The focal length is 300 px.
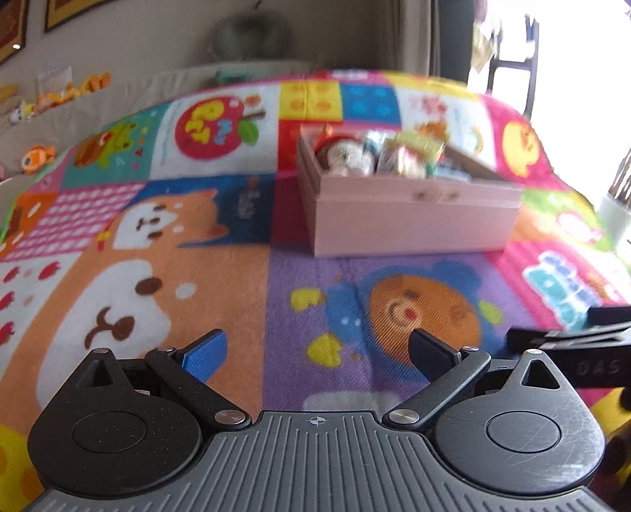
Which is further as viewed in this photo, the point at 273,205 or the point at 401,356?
the point at 273,205

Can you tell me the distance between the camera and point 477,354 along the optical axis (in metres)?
0.086

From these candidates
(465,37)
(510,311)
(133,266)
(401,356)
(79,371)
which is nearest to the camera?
(79,371)

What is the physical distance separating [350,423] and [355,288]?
15.1 cm

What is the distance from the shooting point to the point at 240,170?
15.95 inches

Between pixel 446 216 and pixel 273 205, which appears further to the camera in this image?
pixel 273 205

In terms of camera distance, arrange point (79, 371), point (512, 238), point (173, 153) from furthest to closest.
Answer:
1. point (173, 153)
2. point (512, 238)
3. point (79, 371)

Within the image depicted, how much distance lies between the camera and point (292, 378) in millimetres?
146

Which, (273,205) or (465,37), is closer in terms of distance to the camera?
(273,205)

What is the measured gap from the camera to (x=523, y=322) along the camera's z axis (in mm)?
179

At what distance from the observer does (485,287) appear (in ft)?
0.697

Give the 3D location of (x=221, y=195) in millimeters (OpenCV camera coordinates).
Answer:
(-114, -77, 336)

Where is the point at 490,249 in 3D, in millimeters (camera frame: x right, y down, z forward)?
(173, -10, 257)

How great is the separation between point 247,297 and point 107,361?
0.407 ft

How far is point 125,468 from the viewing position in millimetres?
37

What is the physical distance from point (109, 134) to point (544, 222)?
73.1 centimetres

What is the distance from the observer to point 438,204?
0.221 metres

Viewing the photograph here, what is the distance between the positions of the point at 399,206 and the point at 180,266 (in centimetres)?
17.9

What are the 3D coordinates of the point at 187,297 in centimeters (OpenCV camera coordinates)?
(-9.0, 2.6, 19.3)

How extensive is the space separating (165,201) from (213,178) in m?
0.087

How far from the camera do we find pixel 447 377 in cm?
7.6

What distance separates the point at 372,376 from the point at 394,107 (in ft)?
1.458

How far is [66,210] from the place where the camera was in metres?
0.328
